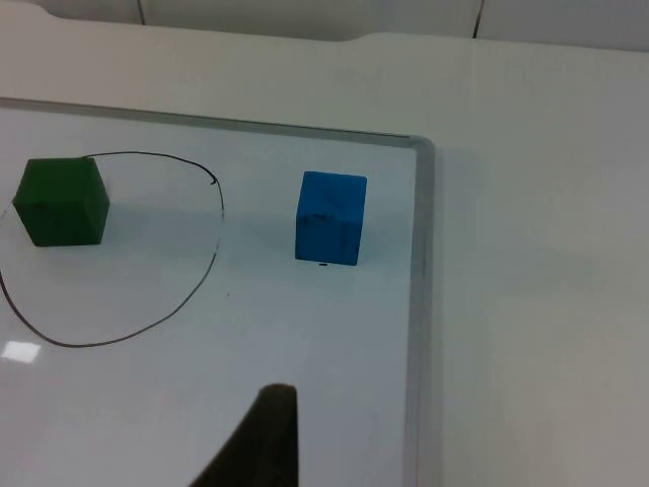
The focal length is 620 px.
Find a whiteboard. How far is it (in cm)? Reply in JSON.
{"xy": [138, 411], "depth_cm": 39.9}
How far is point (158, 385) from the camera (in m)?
0.41
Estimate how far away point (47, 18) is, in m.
0.72
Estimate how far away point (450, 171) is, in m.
0.56
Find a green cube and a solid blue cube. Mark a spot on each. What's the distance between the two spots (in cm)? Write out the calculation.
Green cube: pixel (62, 202), depth ≈ 45.1 cm
Solid blue cube: pixel (332, 198), depth ≈ 45.6 cm
Offset in the image plane ≈ 19.5 cm
Depth offset = 45.6 - 45.1 = 0.5 cm
Distance = sqrt(offset in the image plane^2 + depth offset^2) = sqrt(19.5^2 + 0.5^2) = 19.5 cm
